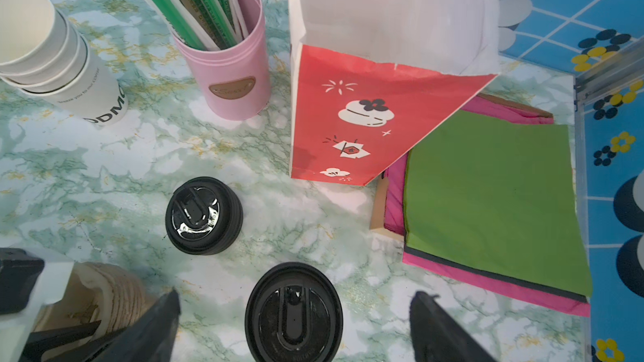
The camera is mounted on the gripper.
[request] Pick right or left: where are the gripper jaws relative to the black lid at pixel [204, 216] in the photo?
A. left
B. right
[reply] B
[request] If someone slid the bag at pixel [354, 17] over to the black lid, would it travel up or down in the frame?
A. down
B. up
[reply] A
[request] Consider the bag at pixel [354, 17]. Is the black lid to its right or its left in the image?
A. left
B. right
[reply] A
